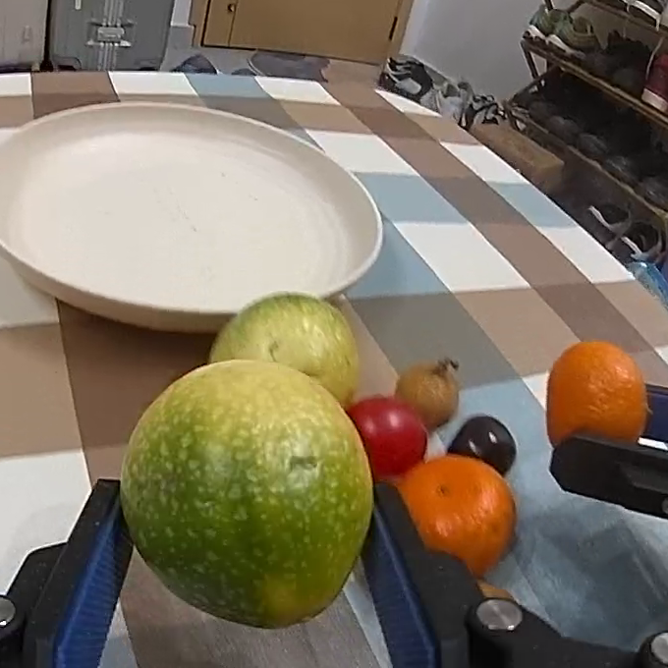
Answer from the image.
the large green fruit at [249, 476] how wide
Approximately 0.045 meters
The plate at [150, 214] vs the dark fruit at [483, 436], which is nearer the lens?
The dark fruit
